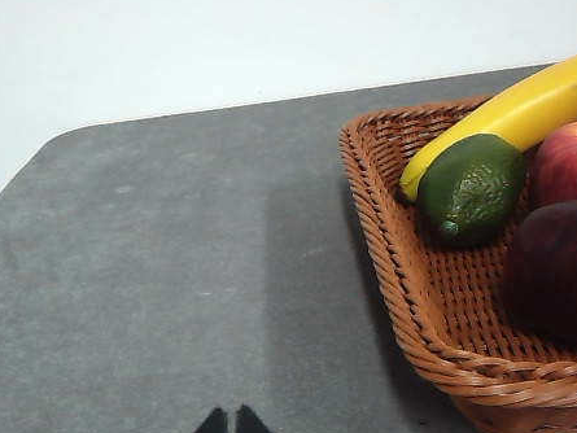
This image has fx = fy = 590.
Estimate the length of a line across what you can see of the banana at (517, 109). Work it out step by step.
True size ≈ 4.2 cm
Edge pixels: (508, 88), (533, 144)
Apparent size = √((533 − 508)² + (144 − 88)²) = 61 px
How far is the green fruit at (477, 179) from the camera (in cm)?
35.5
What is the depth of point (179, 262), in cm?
41.7
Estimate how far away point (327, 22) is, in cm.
65.3
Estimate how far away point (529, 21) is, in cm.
65.0
